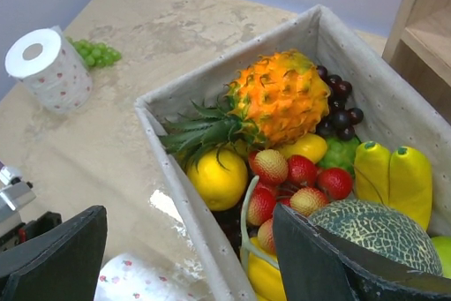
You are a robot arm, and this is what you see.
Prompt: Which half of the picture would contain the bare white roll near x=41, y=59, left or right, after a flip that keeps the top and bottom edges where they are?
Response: Right.

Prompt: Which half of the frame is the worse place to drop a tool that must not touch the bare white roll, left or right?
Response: Left.

